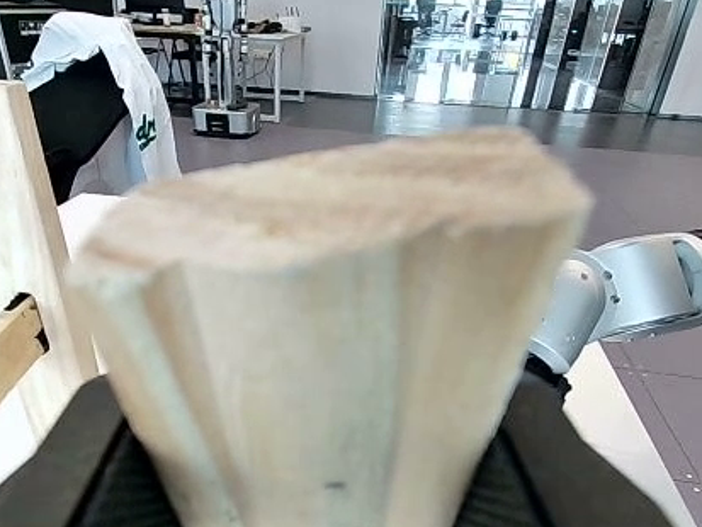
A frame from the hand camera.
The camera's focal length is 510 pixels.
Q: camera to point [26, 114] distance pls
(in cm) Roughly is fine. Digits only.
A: 19
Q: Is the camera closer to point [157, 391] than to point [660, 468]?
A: Yes.
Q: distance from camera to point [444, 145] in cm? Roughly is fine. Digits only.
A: 7
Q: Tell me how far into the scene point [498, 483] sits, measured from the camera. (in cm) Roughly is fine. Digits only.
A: 6
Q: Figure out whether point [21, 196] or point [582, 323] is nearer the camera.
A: point [21, 196]
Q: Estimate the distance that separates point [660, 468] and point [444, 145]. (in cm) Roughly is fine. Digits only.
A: 40
